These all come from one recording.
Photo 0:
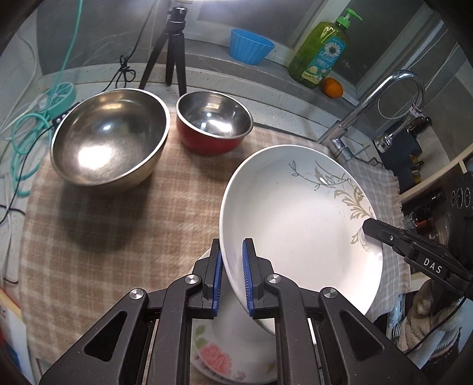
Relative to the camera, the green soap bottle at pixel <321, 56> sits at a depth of 306mm.
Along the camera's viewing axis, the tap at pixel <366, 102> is 259mm out.
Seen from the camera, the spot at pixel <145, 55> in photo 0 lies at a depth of 278mm.
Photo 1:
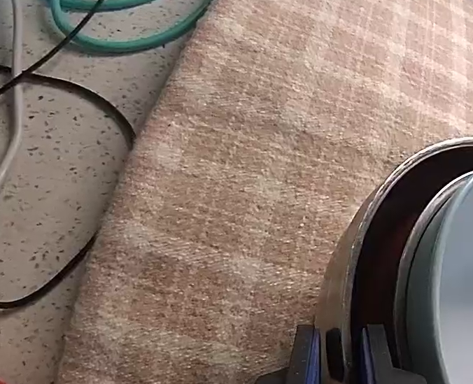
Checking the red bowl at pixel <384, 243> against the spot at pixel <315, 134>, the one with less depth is the red bowl at pixel <384, 243>.
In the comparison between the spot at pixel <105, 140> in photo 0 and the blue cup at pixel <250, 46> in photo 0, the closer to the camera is the spot at pixel <105, 140> in photo 0.
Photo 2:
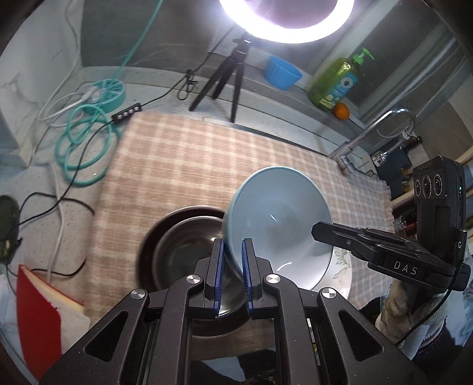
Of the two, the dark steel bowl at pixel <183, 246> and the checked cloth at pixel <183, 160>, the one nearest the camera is the dark steel bowl.
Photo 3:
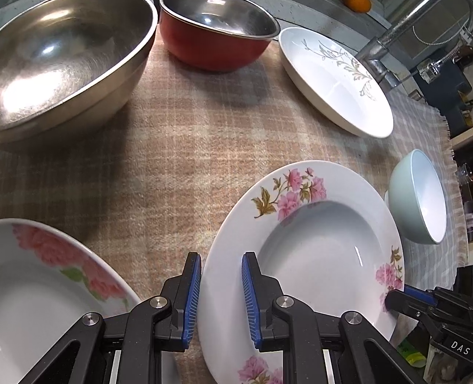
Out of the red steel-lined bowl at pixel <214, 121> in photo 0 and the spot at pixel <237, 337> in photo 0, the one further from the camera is the red steel-lined bowl at pixel <214, 121> in photo 0.
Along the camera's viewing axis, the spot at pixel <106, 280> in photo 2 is 174mm out.
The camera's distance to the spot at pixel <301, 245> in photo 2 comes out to 164mm.
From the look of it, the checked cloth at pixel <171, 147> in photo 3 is 153mm from the camera.
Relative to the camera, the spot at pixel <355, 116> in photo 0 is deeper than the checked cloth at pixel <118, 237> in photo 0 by 120mm.
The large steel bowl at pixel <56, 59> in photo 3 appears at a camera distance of 109mm.
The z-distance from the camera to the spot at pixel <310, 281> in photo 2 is 134mm.
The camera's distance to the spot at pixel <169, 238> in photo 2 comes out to 169mm.
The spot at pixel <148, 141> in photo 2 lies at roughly 278mm from the camera.
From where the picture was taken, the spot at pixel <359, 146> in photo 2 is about 635mm away.
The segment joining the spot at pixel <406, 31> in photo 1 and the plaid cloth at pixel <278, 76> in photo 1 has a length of 106mm.
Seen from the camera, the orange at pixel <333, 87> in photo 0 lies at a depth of 405mm.
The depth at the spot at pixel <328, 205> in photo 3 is 162mm.
